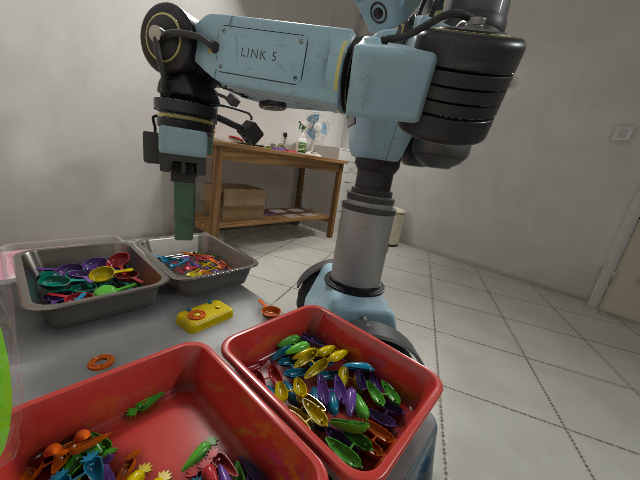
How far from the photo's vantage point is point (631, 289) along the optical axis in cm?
188.7

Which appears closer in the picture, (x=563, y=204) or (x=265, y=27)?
(x=265, y=27)

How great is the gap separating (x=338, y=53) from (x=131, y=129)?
2.098 metres

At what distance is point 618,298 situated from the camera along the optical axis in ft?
6.338

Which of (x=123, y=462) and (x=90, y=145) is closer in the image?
(x=123, y=462)

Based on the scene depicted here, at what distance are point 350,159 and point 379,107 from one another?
2796 millimetres

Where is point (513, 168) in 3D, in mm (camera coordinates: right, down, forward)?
(1591, -588, 2324)

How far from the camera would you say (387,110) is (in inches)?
10.54

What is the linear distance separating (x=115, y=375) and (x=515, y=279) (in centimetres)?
282.0

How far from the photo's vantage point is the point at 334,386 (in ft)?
1.306

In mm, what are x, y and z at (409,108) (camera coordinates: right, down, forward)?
(84, -124, 265)

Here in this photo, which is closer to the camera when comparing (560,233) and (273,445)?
(273,445)

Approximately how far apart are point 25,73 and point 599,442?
9.474ft

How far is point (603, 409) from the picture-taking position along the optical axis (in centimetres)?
105.3

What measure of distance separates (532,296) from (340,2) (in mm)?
3181

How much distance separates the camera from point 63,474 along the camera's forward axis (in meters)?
0.248

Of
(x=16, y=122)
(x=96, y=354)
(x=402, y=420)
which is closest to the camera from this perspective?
(x=402, y=420)

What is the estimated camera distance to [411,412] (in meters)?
0.388

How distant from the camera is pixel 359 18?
3.067m

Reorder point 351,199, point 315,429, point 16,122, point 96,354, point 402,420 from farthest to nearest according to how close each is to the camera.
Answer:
1. point 16,122
2. point 351,199
3. point 96,354
4. point 402,420
5. point 315,429

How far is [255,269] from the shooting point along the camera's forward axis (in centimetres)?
183.2

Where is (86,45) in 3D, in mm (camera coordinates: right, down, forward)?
(-1307, -1089, 1582)

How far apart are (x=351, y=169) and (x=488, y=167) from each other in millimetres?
1266
